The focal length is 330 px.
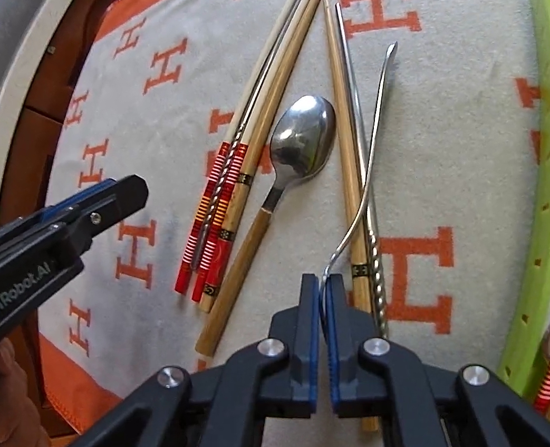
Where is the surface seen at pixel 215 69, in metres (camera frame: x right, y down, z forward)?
(-0.044, -0.105, 0.203)

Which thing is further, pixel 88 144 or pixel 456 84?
pixel 88 144

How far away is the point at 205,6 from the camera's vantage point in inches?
9.02

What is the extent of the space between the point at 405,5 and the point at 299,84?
0.08 m

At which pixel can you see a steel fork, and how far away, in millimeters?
(368, 173), 137 millimeters

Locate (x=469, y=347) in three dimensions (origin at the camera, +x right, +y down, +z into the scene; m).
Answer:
(0.077, 0.053, 0.108)

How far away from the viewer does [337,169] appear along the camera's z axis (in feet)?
0.49

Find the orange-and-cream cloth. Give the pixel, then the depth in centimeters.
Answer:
(451, 130), 12.3 centimeters

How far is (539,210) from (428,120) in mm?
65

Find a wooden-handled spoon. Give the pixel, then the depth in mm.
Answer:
(300,147), 152 mm

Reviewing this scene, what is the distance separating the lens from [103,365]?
0.22 metres

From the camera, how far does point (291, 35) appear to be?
0.17 metres

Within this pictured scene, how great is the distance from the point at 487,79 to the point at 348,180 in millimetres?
85

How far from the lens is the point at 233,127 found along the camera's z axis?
0.586 ft

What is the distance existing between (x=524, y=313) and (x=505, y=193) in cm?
5.2

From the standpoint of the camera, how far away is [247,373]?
72 millimetres

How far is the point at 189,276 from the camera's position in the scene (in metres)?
0.18

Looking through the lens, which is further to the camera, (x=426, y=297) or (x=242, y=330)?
(x=242, y=330)

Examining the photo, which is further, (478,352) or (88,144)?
(88,144)

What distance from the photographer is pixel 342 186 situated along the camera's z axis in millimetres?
146
